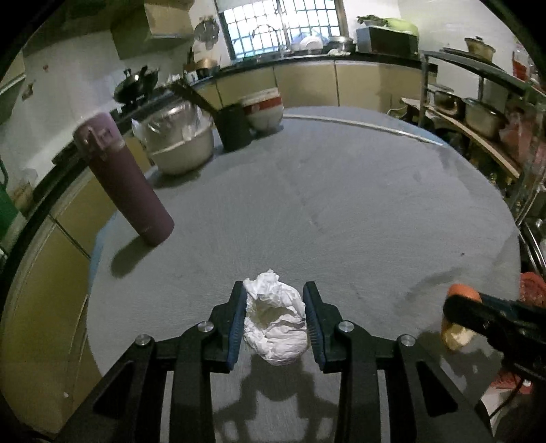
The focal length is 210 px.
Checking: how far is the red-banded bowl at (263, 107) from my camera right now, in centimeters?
The camera is 43 cm from the red-banded bowl at (263, 107).
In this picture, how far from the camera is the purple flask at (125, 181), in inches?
About 9 in from the camera.
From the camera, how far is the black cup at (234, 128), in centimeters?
Its depth is about 44 cm.
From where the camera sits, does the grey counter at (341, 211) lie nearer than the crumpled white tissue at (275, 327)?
No
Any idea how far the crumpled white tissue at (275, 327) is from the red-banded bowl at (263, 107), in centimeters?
I get 48 cm.
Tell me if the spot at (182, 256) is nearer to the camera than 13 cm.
No
